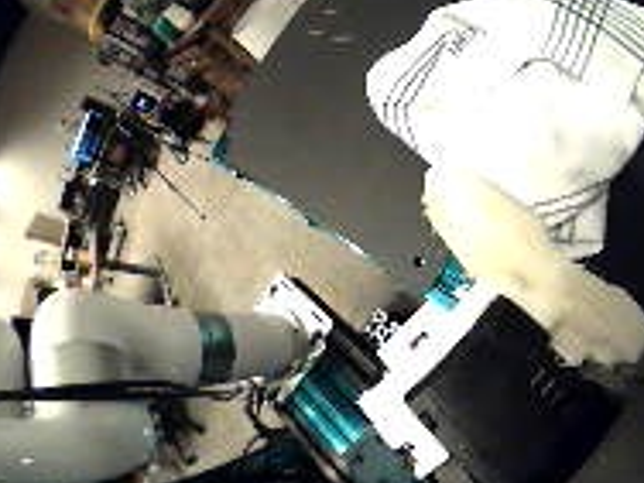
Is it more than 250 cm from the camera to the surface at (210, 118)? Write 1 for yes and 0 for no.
0

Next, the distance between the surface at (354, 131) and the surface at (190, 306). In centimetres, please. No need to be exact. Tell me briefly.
Taking depth into account, the surface at (354, 131) and the surface at (190, 306) are 203 cm apart.

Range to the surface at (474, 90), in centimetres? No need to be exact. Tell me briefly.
Seen from the camera, the surface at (474, 90) lies at a depth of 22 cm.

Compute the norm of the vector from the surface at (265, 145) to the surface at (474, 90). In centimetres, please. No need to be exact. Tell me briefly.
Straight-line distance, the surface at (265, 145) to the surface at (474, 90): 33 cm.

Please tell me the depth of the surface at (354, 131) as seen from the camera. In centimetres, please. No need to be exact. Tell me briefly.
The depth of the surface at (354, 131) is 32 cm.

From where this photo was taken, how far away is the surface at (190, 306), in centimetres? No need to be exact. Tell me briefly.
The depth of the surface at (190, 306) is 190 cm.

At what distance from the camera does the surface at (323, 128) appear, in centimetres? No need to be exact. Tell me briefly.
The estimated depth of the surface at (323, 128) from the camera is 36 cm.

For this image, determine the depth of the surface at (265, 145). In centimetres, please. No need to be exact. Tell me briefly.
The surface at (265, 145) lies at roughly 43 cm from the camera.

